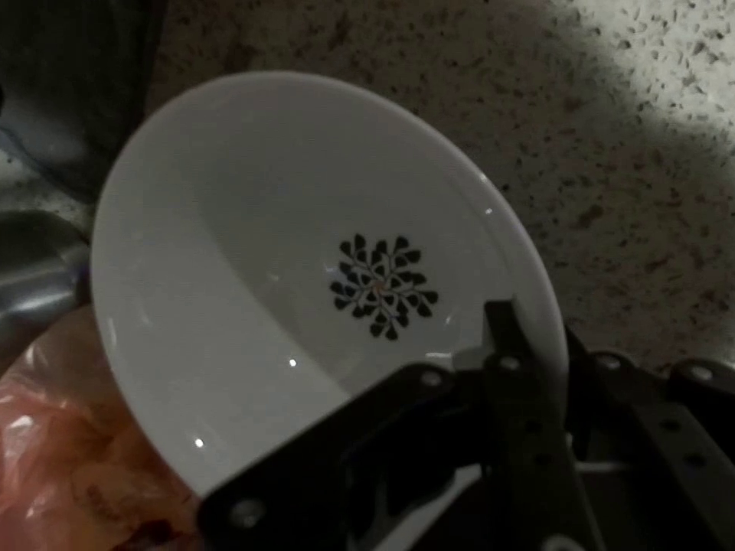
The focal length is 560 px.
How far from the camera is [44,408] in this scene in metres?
0.23

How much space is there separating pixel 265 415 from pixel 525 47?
159 mm

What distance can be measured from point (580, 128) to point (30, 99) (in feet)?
0.74

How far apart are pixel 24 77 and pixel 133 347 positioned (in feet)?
0.44

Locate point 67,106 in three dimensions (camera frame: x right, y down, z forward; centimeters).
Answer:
(-12.3, -7.0, 24.4)

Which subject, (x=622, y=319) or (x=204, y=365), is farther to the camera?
(x=204, y=365)

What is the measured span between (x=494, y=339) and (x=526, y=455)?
0.181 ft

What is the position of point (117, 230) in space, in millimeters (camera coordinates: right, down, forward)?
(-77, -14, 183)

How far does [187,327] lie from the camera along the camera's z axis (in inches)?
8.23

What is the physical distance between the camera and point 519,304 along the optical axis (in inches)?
5.59

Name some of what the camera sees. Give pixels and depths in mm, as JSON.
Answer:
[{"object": "orange bag", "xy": [37, 451], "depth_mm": 222}]

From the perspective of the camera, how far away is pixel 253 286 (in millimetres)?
218

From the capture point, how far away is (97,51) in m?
0.23

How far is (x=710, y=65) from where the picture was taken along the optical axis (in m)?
0.16

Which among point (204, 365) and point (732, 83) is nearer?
point (732, 83)

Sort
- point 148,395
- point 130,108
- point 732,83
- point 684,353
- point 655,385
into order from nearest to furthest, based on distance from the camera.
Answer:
point 655,385 < point 732,83 < point 684,353 < point 148,395 < point 130,108

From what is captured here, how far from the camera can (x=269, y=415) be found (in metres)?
0.22

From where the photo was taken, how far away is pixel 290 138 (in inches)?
6.60
